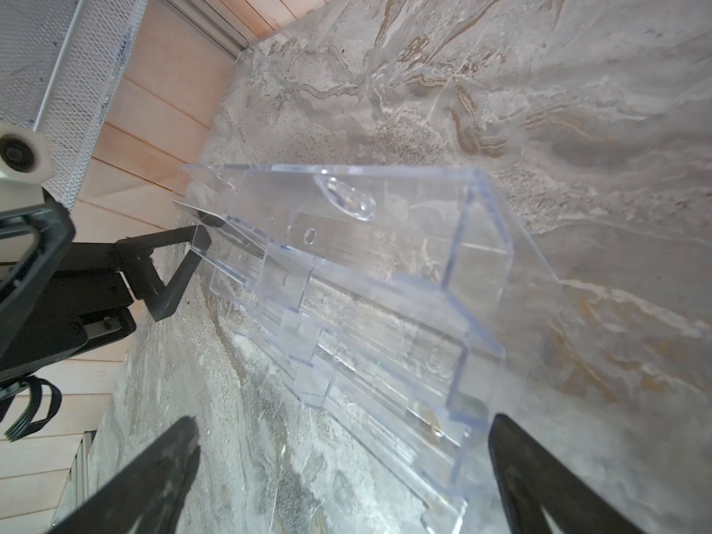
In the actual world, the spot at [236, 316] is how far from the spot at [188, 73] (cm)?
I get 44.5 cm.

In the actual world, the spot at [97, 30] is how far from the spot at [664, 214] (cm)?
I get 54.2 cm.

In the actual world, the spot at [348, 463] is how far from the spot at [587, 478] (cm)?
I get 11.1 cm.

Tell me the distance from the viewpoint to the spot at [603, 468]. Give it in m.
The spot at [603, 468] sits about 0.109 m away.

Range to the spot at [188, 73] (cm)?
Depth: 49.2 cm.

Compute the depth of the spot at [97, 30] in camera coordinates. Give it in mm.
Approximately 339 mm.

